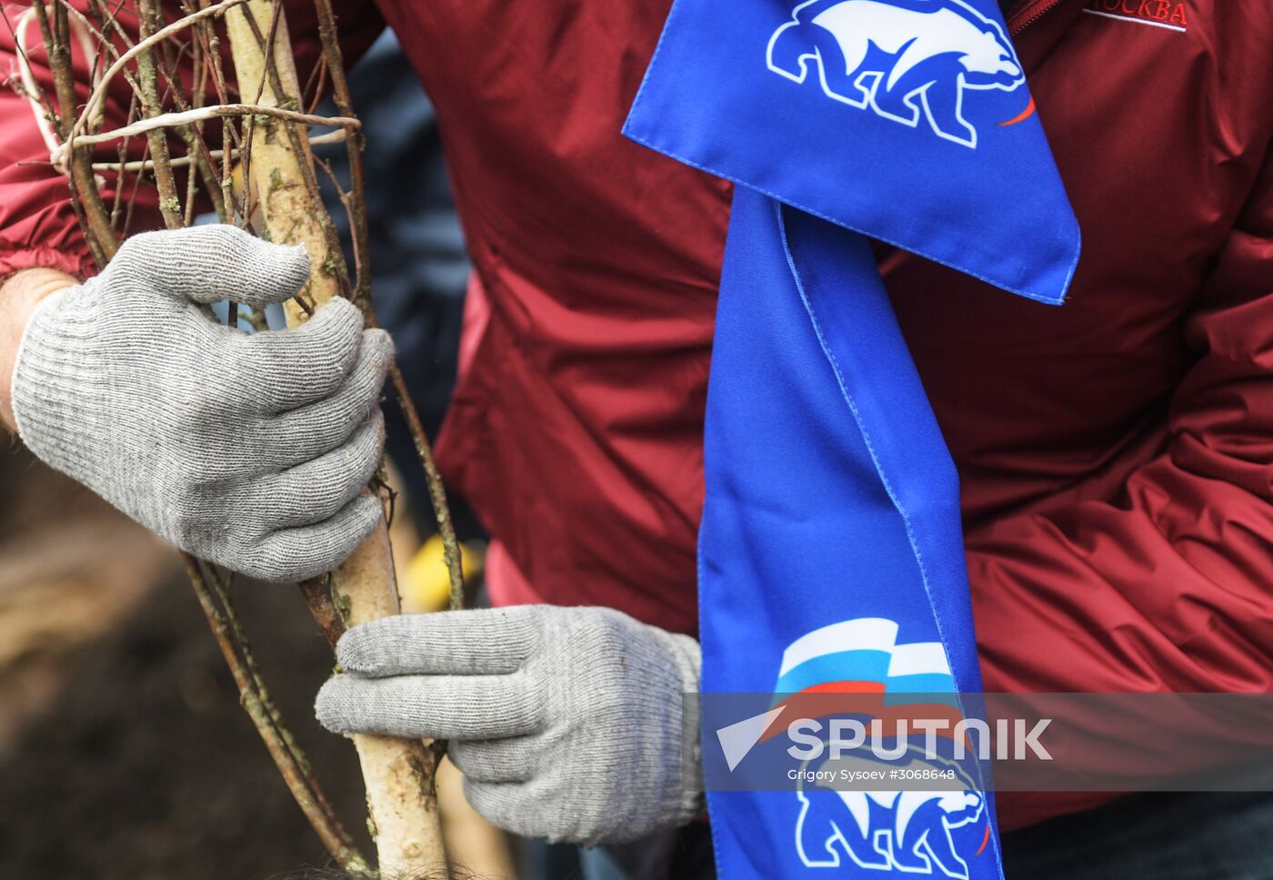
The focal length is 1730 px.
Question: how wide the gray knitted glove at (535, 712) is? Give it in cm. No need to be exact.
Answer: 11 cm or so.

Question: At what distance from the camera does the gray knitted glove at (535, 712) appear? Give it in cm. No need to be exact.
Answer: Somewhere near 80 cm.

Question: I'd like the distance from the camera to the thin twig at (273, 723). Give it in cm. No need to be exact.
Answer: The camera is 85 cm from the thin twig at (273, 723).

